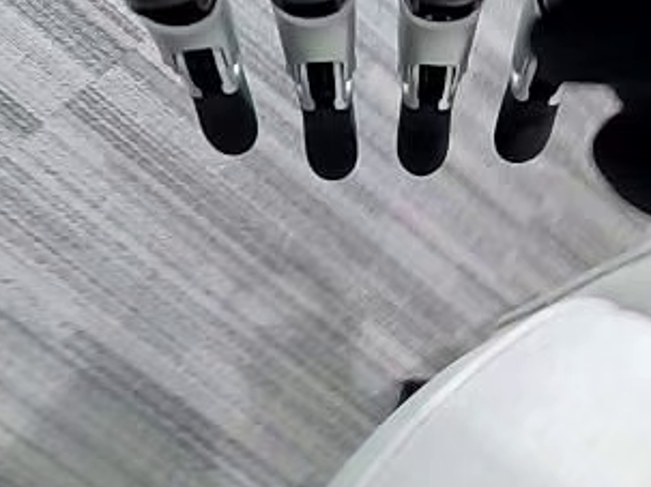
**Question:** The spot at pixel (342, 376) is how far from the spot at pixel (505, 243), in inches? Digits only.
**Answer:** 8.6

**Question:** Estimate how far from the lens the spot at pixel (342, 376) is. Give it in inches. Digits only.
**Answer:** 23.9

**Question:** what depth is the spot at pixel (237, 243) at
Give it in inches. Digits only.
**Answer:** 24.0

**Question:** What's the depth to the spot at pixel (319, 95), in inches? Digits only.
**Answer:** 7.1

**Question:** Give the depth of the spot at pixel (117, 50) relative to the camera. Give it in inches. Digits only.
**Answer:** 24.5

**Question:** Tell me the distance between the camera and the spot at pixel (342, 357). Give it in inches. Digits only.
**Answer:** 24.0

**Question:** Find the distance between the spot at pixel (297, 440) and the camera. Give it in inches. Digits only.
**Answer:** 23.1

